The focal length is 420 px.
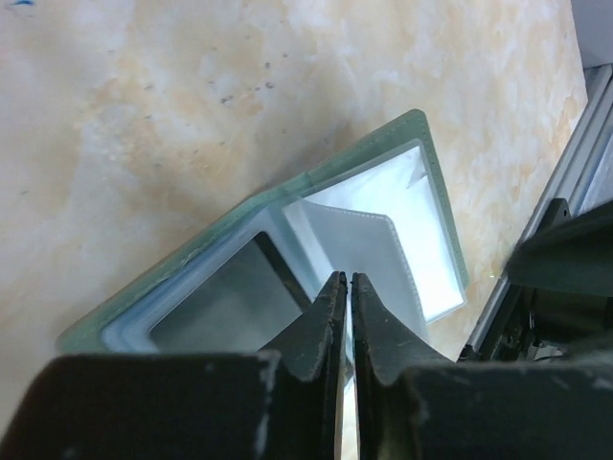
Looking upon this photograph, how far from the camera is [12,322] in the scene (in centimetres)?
12.1

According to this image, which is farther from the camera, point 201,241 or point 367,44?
point 367,44

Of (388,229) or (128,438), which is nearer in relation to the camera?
(128,438)

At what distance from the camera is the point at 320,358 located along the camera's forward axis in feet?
0.25

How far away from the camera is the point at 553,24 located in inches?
13.18

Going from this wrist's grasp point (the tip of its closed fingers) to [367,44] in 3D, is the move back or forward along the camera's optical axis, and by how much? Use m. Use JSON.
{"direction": "forward", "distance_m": 0.050}

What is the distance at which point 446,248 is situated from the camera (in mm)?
184

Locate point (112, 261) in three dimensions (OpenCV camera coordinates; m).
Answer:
(-0.060, 0.010, 0.136)

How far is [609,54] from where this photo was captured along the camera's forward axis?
0.43 m

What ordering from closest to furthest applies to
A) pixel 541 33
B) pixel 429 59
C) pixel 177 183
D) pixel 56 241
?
pixel 56 241 → pixel 177 183 → pixel 429 59 → pixel 541 33

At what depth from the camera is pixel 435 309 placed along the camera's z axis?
19.4cm

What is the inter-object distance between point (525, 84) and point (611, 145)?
244mm

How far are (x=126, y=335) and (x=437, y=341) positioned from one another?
0.622 ft

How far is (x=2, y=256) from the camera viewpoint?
0.390 ft

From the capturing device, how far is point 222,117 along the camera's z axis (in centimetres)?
15.5

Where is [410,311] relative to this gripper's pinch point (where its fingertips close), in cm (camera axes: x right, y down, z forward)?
(2.8, 1.5, 2.0)

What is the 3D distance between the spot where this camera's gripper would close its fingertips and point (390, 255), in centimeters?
2.6

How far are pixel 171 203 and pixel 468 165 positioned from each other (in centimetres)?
19.6

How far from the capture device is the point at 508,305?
300 millimetres

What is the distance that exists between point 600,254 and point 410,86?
0.15 meters

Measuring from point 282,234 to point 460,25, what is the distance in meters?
0.19

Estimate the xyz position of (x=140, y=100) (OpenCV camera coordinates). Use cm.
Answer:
(-5.3, -4.1, 13.7)

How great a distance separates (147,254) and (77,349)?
34 millimetres

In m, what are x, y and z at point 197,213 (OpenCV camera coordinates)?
(-0.038, -0.006, 0.152)

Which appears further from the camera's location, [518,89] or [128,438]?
[518,89]

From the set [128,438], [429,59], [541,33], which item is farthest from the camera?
[541,33]

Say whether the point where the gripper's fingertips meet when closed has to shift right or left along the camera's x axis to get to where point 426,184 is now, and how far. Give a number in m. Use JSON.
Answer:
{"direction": "right", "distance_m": 0.035}
